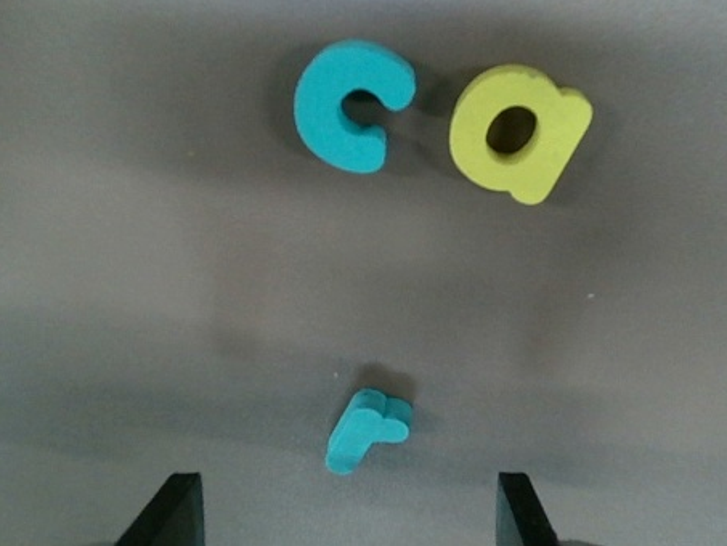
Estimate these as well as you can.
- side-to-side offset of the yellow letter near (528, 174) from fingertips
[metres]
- Right 0.039 m.
